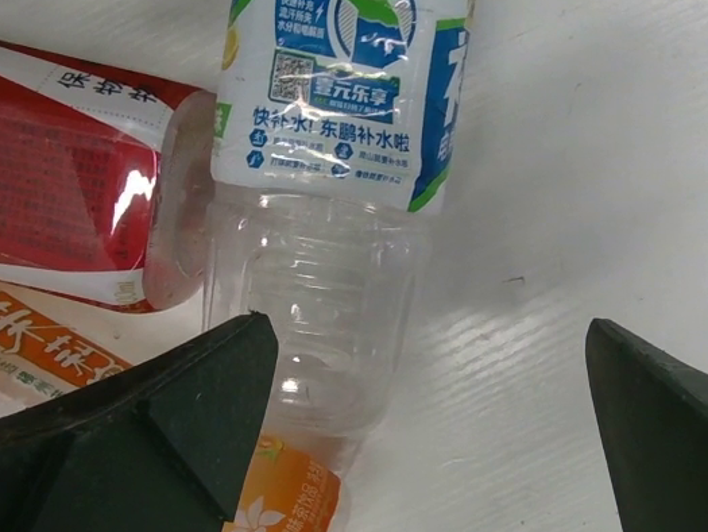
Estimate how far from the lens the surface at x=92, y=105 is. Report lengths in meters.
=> 0.148m
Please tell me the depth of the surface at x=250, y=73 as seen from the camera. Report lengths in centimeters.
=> 15.2cm
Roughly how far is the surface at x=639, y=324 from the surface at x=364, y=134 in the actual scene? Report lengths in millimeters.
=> 137mm
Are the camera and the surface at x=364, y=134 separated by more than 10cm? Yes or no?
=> yes
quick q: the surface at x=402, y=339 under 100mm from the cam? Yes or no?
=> no
